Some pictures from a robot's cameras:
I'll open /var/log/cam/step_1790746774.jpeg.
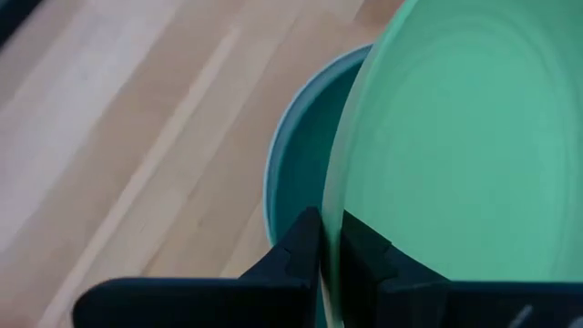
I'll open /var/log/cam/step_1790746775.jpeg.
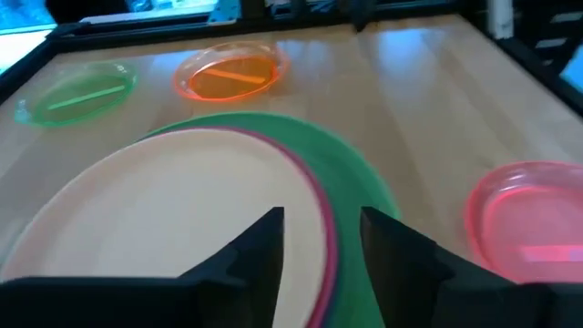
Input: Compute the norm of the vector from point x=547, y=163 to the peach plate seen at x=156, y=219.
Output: 317 mm
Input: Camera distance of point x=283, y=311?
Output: 158 mm
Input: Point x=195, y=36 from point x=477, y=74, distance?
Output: 441 mm
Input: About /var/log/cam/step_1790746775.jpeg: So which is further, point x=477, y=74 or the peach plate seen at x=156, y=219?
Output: point x=477, y=74
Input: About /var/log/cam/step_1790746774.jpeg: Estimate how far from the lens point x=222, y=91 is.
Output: 238 mm
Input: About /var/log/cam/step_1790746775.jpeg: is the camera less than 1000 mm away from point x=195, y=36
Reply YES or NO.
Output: YES
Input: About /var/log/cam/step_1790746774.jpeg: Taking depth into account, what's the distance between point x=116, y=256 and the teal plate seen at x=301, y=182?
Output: 144 mm
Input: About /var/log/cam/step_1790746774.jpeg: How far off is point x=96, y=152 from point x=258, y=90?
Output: 133 mm
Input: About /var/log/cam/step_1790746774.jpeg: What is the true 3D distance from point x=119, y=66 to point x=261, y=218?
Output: 168 mm
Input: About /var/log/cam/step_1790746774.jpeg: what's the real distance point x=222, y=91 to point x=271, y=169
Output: 96 mm
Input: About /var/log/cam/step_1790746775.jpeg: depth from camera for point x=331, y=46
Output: 456 mm
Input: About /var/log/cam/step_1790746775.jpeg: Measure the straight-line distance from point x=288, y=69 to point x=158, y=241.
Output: 298 mm
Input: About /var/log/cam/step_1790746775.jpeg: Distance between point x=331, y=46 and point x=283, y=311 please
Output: 404 mm
